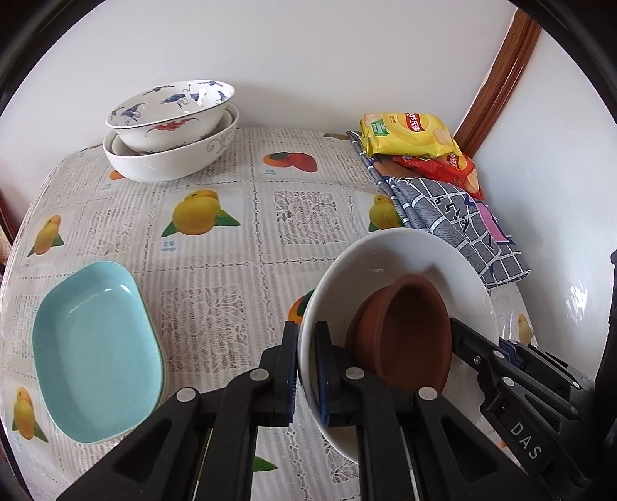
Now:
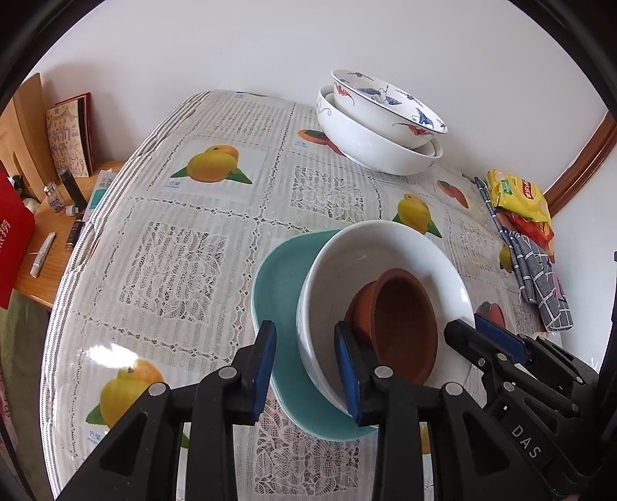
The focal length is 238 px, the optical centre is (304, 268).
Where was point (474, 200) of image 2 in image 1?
[334, 158]
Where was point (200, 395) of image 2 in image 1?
on the gripper
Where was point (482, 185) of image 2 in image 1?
[355, 137]
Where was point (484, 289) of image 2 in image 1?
[319, 269]
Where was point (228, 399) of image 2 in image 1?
on the gripper
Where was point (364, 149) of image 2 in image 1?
[133, 172]
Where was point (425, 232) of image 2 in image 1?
[212, 227]
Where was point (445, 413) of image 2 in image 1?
on the gripper
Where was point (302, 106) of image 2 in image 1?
hidden
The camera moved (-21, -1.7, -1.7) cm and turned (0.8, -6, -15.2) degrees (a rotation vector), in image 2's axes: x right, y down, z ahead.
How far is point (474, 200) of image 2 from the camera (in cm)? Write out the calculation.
Match in image 1: (334, 158)
Lens distortion: too large to triangulate
Estimated depth ≈ 37.7 cm
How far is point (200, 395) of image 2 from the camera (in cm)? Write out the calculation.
Match in image 1: it moves with the camera, so can't triangulate
Estimated depth ≈ 6.3 cm
